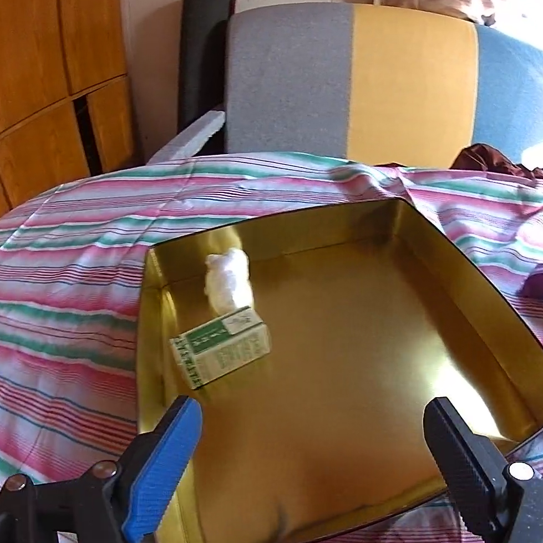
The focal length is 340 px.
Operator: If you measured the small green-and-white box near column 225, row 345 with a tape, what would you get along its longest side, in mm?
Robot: 72 millimeters
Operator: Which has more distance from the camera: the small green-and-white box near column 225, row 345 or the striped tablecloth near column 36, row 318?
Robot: the striped tablecloth
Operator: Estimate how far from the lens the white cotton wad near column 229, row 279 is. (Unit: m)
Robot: 0.289 meters
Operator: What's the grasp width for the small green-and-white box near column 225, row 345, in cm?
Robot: 4.2 centimeters
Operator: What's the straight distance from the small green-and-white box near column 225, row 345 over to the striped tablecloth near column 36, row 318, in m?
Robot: 0.262 meters
